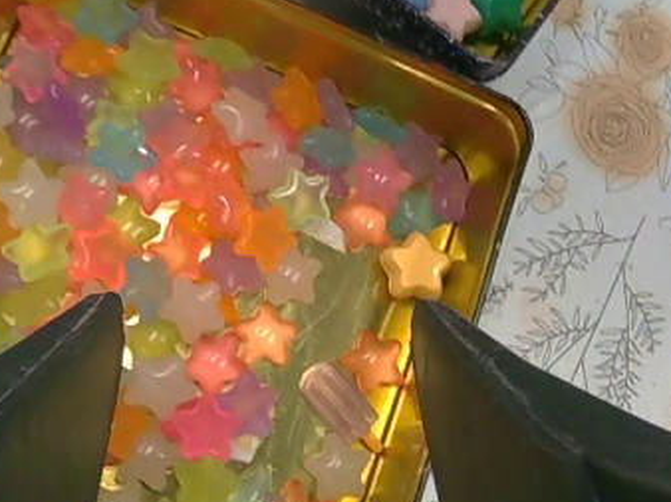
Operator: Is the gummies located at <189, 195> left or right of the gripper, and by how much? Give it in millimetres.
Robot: Left: 26 millimetres.
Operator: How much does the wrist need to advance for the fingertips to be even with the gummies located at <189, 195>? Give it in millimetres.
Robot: Roughly 89 millimetres.
